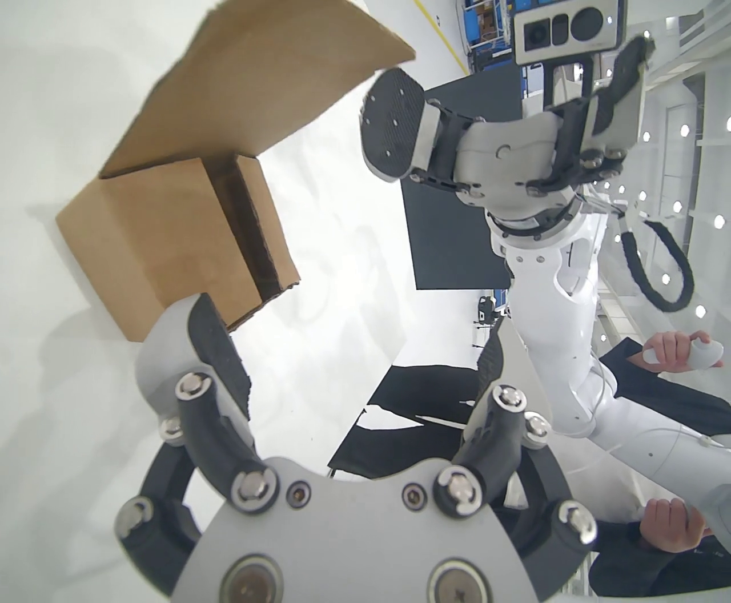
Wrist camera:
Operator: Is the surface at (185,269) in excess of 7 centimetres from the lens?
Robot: Yep.
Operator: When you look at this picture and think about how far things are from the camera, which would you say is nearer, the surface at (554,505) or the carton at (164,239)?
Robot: The surface at (554,505).
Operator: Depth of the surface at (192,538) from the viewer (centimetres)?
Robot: About 6.3 centimetres.
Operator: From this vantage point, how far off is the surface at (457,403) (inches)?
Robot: About 29.3 inches.
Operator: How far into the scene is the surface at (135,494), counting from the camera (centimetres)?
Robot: About 16.1 centimetres.
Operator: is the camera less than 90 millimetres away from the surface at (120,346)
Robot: Nope.
